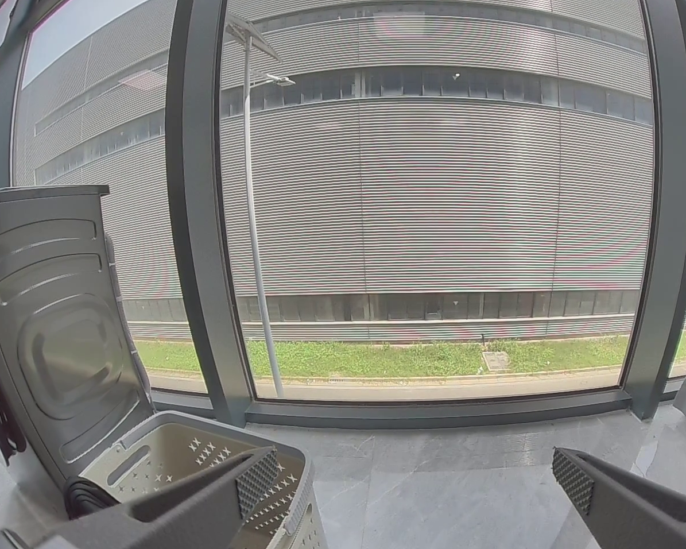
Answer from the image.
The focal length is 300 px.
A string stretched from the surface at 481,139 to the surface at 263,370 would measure one hundred three centimetres.
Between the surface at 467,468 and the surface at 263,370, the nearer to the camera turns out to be the surface at 467,468.
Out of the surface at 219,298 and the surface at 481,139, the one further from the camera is the surface at 219,298.
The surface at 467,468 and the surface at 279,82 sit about one hundred twenty-four centimetres from each other.
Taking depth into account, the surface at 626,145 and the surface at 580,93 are twenty-three centimetres apart.
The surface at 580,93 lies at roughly sixty-four centimetres from the camera.
